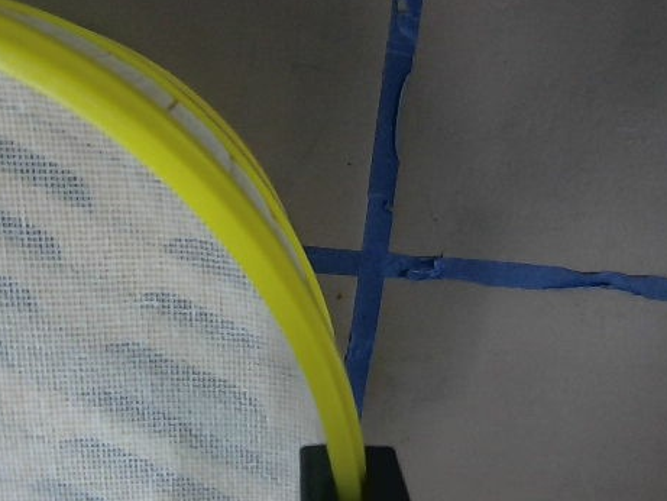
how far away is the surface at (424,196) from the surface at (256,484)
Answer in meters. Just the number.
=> 0.124
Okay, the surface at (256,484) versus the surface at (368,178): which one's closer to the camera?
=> surface at (256,484)
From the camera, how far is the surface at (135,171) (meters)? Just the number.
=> 0.147
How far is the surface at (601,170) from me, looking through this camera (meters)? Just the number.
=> 0.255
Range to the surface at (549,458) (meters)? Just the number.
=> 0.287
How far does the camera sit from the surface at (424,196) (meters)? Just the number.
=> 0.250
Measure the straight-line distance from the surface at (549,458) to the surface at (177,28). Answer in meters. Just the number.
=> 0.224
